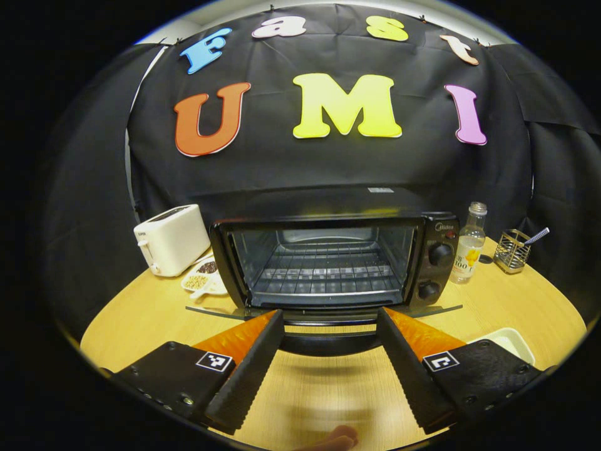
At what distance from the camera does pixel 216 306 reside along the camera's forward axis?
331mm

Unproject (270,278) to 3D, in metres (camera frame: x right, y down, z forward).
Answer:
(-0.053, 0.101, 0.329)

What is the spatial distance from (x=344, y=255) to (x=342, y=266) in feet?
0.125

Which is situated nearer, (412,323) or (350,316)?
(412,323)

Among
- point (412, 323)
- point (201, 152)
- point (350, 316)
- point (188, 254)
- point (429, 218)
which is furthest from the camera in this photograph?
point (201, 152)

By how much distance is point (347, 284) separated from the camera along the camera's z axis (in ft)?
0.998

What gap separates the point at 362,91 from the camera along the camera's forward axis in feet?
1.489

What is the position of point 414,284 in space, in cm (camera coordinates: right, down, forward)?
(15.0, 9.0, 22.7)

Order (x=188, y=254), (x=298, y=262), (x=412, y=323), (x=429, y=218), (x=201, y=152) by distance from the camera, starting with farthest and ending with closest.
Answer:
(x=201, y=152) → (x=188, y=254) → (x=298, y=262) → (x=429, y=218) → (x=412, y=323)

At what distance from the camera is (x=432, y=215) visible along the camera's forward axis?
0.193 m

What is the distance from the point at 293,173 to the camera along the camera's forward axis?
547 mm

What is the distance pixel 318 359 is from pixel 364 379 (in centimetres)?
6.8

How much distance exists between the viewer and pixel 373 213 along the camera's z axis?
0.211 metres

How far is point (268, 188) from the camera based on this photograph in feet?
1.860

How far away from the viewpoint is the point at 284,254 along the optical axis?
0.405m

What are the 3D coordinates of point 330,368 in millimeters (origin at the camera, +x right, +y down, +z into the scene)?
(29, 206, 193)

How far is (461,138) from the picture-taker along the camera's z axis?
425 mm

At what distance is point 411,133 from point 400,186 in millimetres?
193

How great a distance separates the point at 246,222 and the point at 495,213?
0.831 m

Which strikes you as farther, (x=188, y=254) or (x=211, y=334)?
(x=188, y=254)

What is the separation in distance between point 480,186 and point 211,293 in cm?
85.8

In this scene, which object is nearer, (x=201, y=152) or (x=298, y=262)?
(x=298, y=262)

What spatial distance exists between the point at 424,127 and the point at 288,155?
423 mm
